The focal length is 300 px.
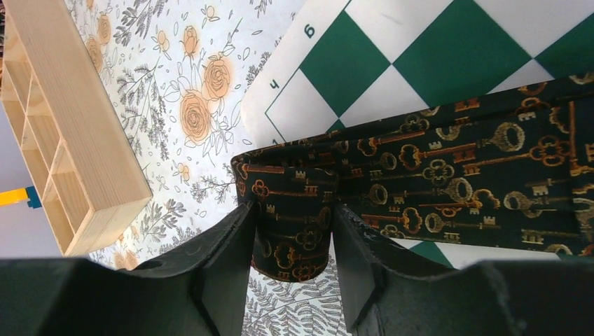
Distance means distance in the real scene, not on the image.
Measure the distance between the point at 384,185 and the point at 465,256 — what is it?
0.047 meters

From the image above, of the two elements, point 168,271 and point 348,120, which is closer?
point 168,271

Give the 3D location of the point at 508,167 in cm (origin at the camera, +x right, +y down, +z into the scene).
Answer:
(7.7, -0.1, 10.9)

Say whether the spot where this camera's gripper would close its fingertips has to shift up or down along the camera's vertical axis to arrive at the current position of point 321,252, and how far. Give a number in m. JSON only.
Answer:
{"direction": "down", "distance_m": 0.018}

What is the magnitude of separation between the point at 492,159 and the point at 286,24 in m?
0.125

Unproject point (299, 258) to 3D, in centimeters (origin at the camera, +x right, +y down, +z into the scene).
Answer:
(0.0, 3.9, 13.3)

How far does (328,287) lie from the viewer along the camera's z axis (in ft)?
0.618

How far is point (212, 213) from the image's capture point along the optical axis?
9.70 inches

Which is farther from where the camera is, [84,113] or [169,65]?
[84,113]

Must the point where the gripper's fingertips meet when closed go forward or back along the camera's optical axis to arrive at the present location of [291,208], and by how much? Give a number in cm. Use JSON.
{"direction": "back", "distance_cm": 2.1}

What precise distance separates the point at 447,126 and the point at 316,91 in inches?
2.77

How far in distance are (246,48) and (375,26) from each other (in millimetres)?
86

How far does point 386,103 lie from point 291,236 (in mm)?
76

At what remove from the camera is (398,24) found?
0.132 metres

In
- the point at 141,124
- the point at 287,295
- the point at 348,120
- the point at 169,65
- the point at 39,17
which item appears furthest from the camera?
the point at 39,17

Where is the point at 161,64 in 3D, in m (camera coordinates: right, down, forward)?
(-0.114, -0.089, 0.249)

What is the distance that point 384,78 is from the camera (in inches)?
5.53

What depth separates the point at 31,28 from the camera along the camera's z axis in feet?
0.977

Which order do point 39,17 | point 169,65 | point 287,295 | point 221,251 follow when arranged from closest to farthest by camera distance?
point 221,251 → point 287,295 → point 169,65 → point 39,17

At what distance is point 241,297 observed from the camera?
10.6 cm

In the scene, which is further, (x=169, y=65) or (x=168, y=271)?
(x=169, y=65)

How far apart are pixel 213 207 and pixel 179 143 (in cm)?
6.3

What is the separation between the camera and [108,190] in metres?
0.275

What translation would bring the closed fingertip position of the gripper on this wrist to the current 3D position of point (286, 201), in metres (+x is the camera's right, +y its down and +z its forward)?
(-0.003, -0.006, -0.021)

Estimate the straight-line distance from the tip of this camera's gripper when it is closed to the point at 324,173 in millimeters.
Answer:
30

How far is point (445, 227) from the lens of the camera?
0.431 feet

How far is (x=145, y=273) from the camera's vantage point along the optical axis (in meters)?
0.063
